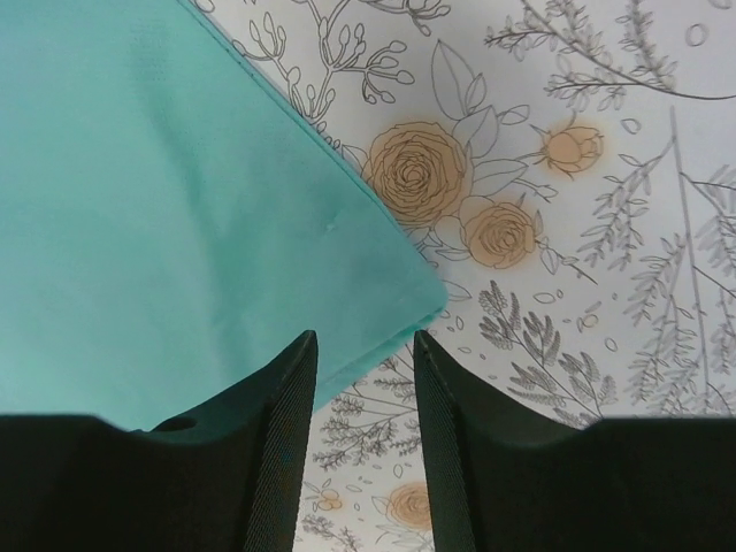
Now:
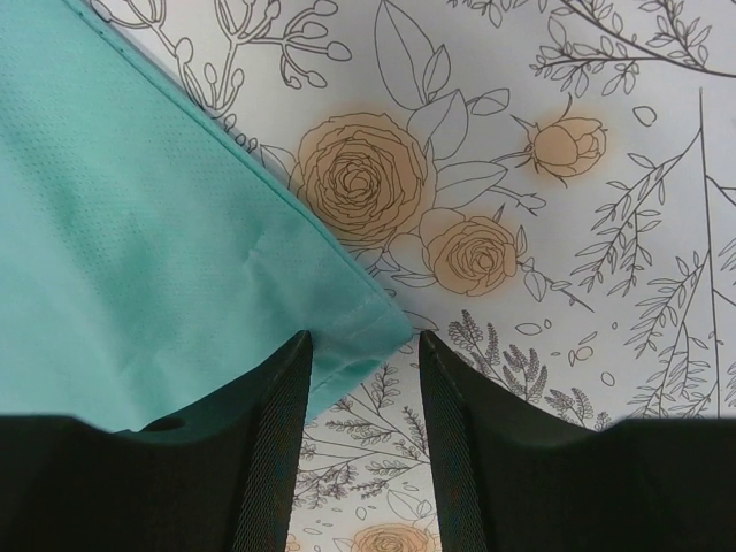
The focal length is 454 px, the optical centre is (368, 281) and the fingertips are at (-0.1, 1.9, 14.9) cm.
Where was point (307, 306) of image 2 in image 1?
[367, 274]
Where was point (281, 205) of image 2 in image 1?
[354, 189]
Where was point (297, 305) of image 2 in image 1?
[359, 272]
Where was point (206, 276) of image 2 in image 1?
[291, 246]
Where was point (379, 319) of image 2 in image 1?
[424, 287]
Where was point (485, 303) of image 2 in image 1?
[509, 274]
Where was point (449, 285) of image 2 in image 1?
[480, 259]
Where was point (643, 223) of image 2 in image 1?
[634, 210]
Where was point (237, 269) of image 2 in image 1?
[316, 241]
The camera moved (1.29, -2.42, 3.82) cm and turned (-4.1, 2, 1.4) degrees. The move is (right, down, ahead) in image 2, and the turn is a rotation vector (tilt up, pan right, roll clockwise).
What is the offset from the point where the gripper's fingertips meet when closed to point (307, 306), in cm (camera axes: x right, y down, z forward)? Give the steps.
Same point in image 1: (367, 274)
Lens distortion: small
Corrected for the turn = (367, 274) rotated by (4.1, -2, -1.4) degrees = (351, 242)
Shift in y = 242 - 306 = -64 px
Pixels from centre = 242 - 281 = -39 px
Depth = (focal length × move down - pixels from centre × move ahead) / shift = (454 × (-2.42) - (-39) × 3.82) / (-64) = (-1098.68 - (-148.98)) / (-64) = -949.7 / (-64) = 14.8 cm
Right of the camera = (x - centre x) × depth / focal length = (307 - 368) × 14.8 / 454 = -2.0 cm
Down from the camera = (y - centre y) × depth / focal length = (306 - 281) × 14.8 / 454 = 0.8 cm
From the fingertips = (right, down, depth) - fingertips = (-2.0, 0.8, 14.8) - (-0.1, 1.9, 14.9) = (-1.9, -1.1, -0.1) cm
Would the fingertips close on that exact spot? maybe
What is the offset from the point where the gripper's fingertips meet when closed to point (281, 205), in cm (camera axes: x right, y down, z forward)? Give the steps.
Same point in image 1: (354, 189)
Lens distortion: small
Corrected for the turn = (354, 189) rotated by (4.1, -2, -1.4) degrees = (335, 155)
Shift in x = 335 - 281 = 54 px
Pixels from centre = 335 - 368 = -33 px
Depth = (focal length × move right - pixels from centre × move ahead) / shift = (454 × 1.29 - (-33) × 3.82) / 54 = (585.66 - (-126.06)) / 54 = 711.72 / 54 = 13.2 cm
Right of the camera = (x - centre x) × depth / focal length = (281 - 368) × 13.2 / 454 = -2.5 cm
Down from the camera = (y - centre y) × depth / focal length = (205 - 281) × 13.2 / 454 = -2.2 cm
From the fingertips = (right, down, depth) - fingertips = (-2.5, -2.2, 13.2) - (-0.1, 1.9, 14.9) = (-2.4, -4.1, -1.7) cm
Would the fingertips close on that exact spot? no
